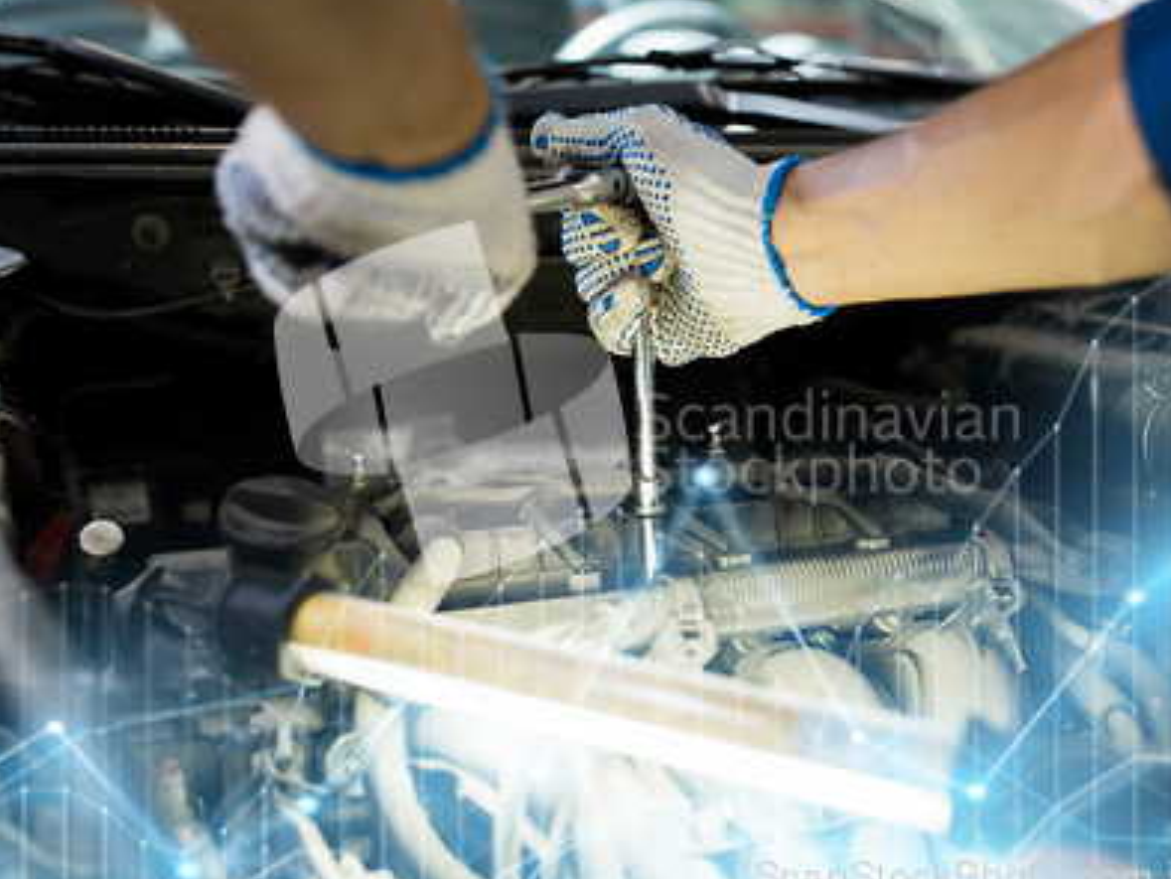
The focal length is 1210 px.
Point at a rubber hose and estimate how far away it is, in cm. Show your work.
Position in the image: (841, 576)
Edges: (701, 594), (984, 558)
Apparent size = √((984 - 701)² + (594 - 558)²) = 285 px
Physical size ≈ 19.0 cm
Depth = focal length · physical size / apparent size = 1210 · 19.0 / 285 = 80.7 cm
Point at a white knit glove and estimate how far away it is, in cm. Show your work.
Position in the image: (373, 216)
Edges: (219, 192), (534, 257)
Apparent size = √((534 - 219)² + (257 - 192)²) = 322 px
Physical size ≈ 11.9 cm
Depth = focal length · physical size / apparent size = 1210 · 11.9 / 322 = 44.7 cm
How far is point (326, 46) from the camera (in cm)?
39.7
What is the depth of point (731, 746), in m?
0.624
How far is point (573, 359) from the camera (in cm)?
96.9
